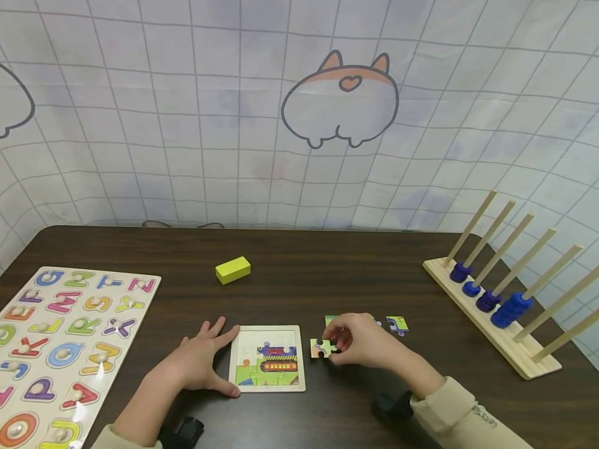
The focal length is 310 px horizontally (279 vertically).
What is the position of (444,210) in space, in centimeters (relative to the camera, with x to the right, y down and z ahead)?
(32.9, -3.6, 73.6)

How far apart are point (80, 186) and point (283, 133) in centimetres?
43.8

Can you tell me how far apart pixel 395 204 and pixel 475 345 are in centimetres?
34.4

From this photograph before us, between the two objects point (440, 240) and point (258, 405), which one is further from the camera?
point (440, 240)

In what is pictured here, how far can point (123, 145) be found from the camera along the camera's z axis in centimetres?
57.0

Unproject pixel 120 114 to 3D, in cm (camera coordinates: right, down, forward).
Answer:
(-31.3, -21.3, 52.2)

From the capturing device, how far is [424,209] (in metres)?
0.735

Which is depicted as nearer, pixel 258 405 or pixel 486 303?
pixel 258 405

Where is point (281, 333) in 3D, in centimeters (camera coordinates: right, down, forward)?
(-3.0, 19.8, 50.6)

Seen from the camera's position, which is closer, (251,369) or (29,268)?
(251,369)

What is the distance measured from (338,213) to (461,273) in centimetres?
28.2

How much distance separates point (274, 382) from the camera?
0.444 m

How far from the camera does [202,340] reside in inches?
16.59

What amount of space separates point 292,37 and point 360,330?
480 millimetres

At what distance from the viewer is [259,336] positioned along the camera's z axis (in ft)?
1.633

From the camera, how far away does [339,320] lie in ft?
1.497

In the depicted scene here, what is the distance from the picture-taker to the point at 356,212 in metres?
0.743

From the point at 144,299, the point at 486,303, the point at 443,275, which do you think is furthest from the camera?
the point at 443,275

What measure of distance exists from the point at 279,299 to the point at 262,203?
0.245m

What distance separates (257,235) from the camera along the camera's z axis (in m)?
0.723

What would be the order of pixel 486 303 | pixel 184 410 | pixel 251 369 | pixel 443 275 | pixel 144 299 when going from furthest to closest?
pixel 443 275 > pixel 486 303 > pixel 144 299 > pixel 251 369 > pixel 184 410

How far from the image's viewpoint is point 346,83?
0.507 m

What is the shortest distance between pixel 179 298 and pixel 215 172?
0.282 metres
